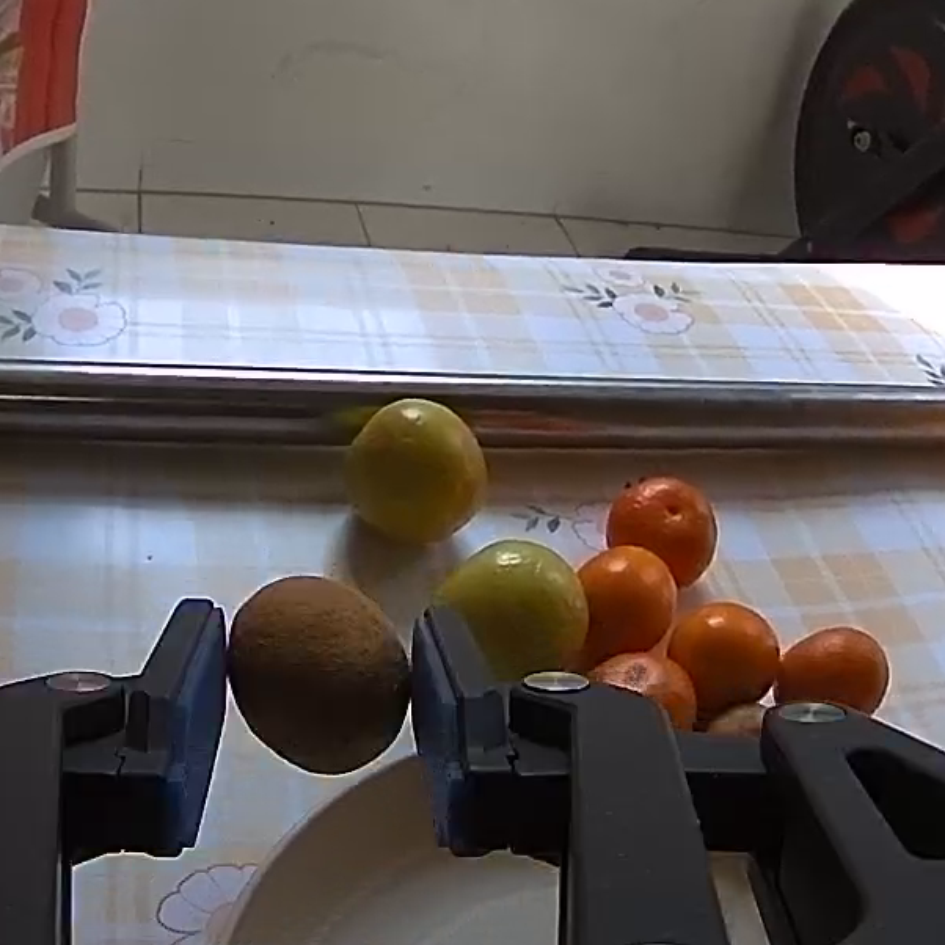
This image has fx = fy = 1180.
Suppose a toy car drives from the small round brown fruit at (319, 675) straight to the photo's right side. Does it have to cross the middle of the photo? yes
Swinging the camera to the right, is the small round brown fruit at (319, 675) lost from view later or earlier than the middle of the current shot? earlier
